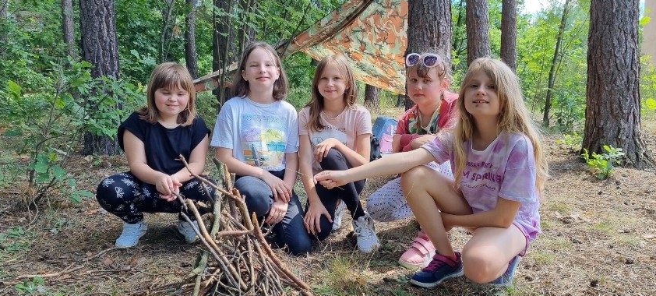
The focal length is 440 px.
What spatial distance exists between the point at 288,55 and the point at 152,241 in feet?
12.4

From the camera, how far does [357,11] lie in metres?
5.79

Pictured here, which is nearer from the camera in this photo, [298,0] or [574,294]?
[574,294]

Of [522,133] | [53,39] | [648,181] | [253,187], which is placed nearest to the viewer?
[522,133]

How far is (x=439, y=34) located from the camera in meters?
3.65

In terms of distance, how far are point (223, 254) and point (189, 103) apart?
135cm

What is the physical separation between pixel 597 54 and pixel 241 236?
165 inches

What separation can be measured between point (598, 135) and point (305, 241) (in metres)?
3.47

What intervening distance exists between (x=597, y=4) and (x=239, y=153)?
150 inches

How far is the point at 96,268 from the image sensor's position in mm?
2158

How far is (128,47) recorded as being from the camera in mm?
9648

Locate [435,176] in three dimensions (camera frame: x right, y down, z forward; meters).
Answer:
(0.51, 0.14, 2.13)

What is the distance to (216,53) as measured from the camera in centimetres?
643

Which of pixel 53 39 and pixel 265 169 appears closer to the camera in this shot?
pixel 265 169

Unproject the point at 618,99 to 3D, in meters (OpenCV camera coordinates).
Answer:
(2.77, -0.47, 4.24)

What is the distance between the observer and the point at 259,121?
2596 mm

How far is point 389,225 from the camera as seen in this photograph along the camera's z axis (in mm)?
2971

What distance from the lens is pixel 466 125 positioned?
2039 millimetres

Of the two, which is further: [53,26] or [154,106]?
[53,26]

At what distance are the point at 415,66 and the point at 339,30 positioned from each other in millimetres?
3728

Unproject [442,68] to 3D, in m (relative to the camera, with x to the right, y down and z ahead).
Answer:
(0.65, -0.45, 2.52)

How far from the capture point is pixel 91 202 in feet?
10.7

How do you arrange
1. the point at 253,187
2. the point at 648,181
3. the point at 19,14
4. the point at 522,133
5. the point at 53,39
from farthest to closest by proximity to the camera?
the point at 19,14
the point at 53,39
the point at 648,181
the point at 253,187
the point at 522,133
